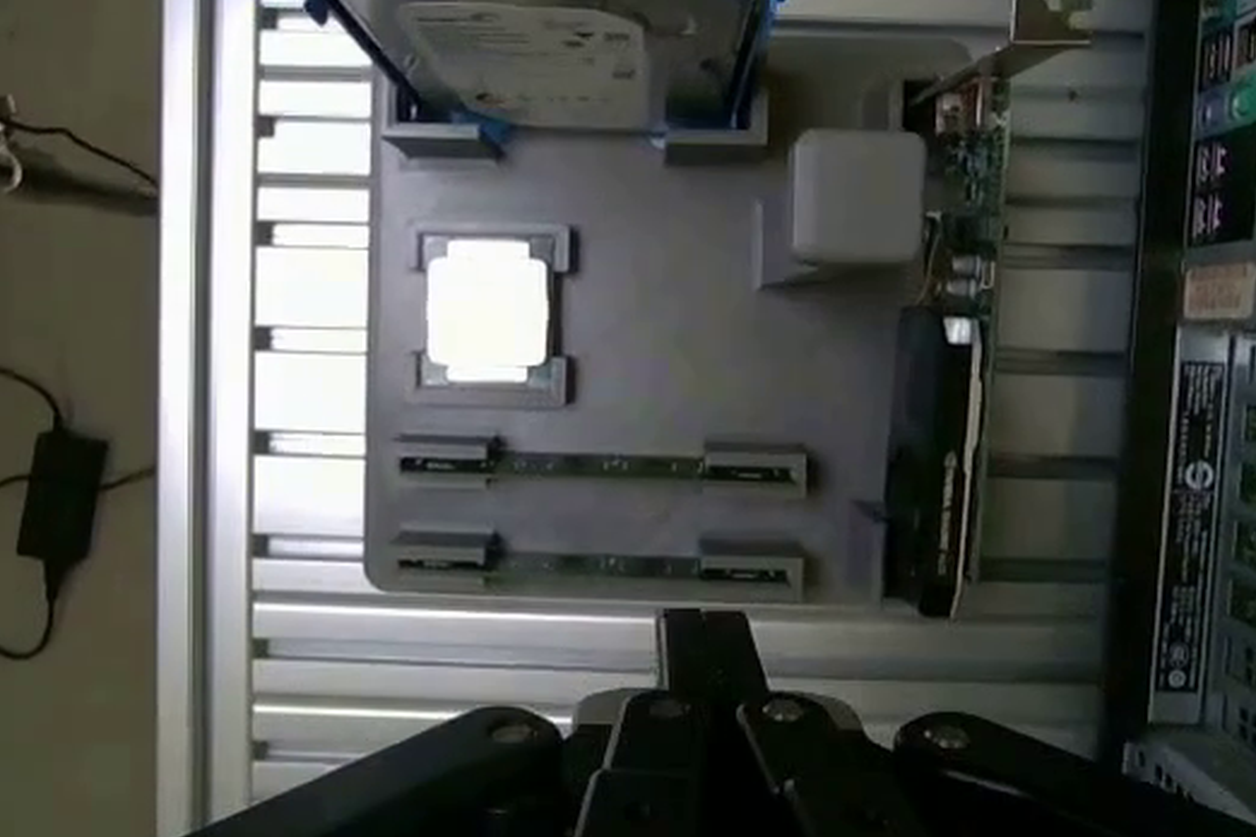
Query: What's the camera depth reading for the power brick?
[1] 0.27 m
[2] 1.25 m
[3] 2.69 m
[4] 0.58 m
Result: 2
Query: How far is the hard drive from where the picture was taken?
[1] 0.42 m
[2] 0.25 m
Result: 2
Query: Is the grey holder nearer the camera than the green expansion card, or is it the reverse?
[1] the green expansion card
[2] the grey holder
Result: 1
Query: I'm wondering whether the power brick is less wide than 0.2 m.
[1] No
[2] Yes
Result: 2
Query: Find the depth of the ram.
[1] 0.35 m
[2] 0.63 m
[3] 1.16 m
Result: 1
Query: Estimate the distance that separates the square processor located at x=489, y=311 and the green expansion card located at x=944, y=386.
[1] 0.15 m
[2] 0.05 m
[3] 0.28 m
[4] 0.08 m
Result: 1
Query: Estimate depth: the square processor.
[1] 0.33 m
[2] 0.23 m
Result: 1
